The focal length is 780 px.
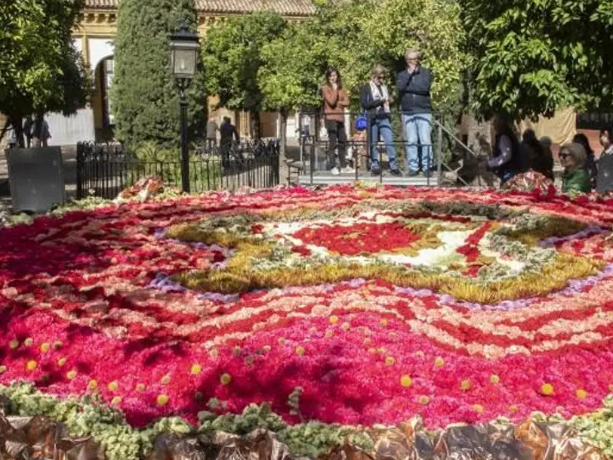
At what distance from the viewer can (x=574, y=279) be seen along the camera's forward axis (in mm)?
5278

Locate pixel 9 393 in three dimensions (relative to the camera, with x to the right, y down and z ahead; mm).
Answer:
(-1326, 728, 3563)

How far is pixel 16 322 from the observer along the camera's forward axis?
4.51 m

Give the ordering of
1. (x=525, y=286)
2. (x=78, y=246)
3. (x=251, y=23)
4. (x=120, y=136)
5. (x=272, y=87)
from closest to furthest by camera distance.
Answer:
(x=525, y=286) < (x=78, y=246) < (x=120, y=136) < (x=272, y=87) < (x=251, y=23)

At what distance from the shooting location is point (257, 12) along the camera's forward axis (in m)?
31.6

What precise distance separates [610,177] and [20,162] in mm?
8828

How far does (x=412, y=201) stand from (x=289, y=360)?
4590mm

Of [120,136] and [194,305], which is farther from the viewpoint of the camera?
[120,136]

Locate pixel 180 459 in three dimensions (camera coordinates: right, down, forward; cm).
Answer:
(-46, 83, 288)

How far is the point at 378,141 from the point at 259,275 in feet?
20.1

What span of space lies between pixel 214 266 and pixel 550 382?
2870mm

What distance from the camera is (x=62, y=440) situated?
302cm

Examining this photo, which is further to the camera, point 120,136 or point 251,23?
point 251,23

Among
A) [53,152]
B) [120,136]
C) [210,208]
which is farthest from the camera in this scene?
[120,136]

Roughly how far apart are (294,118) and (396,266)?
115 feet

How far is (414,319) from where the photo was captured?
14.3ft

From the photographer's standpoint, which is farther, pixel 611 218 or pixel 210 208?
pixel 210 208

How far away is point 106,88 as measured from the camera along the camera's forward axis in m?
39.8

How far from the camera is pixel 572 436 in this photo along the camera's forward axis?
2.92m

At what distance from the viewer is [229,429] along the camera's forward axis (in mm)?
3139

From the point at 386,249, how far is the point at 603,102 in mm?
6048

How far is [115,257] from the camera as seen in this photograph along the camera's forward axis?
6.00 metres

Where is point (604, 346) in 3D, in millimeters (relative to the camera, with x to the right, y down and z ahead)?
(1535, 599, 3988)
